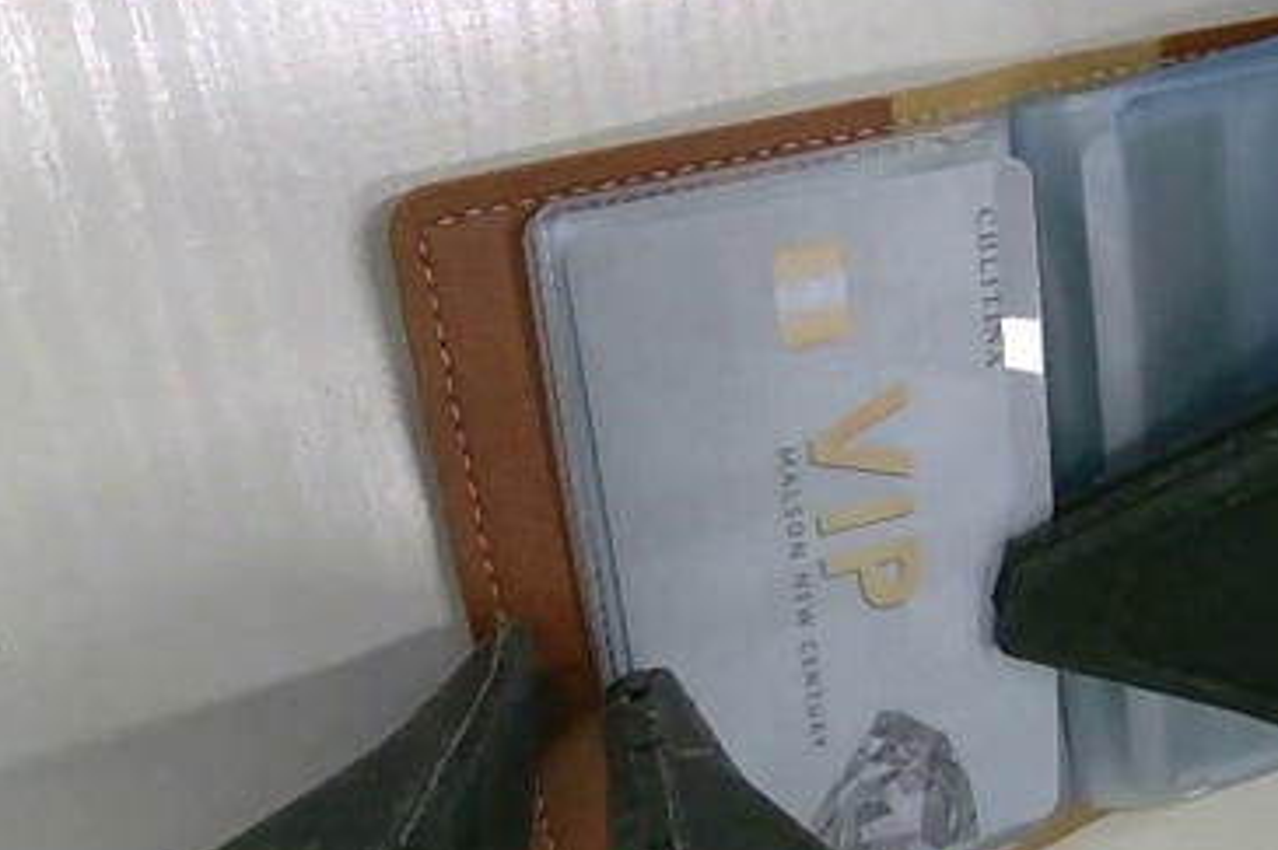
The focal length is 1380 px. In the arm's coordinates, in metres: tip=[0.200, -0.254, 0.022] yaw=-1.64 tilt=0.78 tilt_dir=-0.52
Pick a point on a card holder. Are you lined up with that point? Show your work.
Card holder: at (460, 229)
Going straight down, the gripper lands at: (544, 690)
Error right in the image ≈ -0.009 m
Error up in the image ≈ 0.051 m
Image right, in the arm's axes = (cos(yaw), sin(yaw)) = (cos(-1.64), sin(-1.64)) = (-0.069, -0.998)
Image up, in the arm's axes = (-sin(yaw), cos(yaw)) = (0.998, -0.069)
Move = error right · image right + error up · image up = -0.009 · (-0.069, -0.998) + 0.051 · (0.998, -0.069) = (0.052, 0.005) m
Goal = tip + move = (0.200, -0.254) + (0.052, 0.005) = (0.252, -0.249) m
Length of the move = √(0.052² + 0.005²) = 0.052 m
Lined up (within 0.02 m)? 0.052 ≥ 0.02, so no
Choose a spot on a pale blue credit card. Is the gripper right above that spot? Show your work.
Pale blue credit card: at (796, 362)
Going straight down, the gripper lands at: (544, 690)
Error right in the image ≈ 0.029 m
Error up in the image ≈ 0.036 m
Image right, in the arm's axes = (cos(yaw), sin(yaw)) = (cos(-1.64), sin(-1.64)) = (-0.069, -0.998)
Image up, in the arm's axes = (-sin(yaw), cos(yaw)) = (0.998, -0.069)
Move = error right · image right + error up · image up = 0.029 · (-0.069, -0.998) + 0.036 · (0.998, -0.069) = (0.034, -0.031) m
Goal = tip + move = (0.200, -0.254) + (0.034, -0.031) = (0.234, -0.285) m
Length of the move = √(0.034² + (-0.031)²) = 0.046 m
Lined up (within 0.02 m)? 0.046 ≥ 0.02, so no
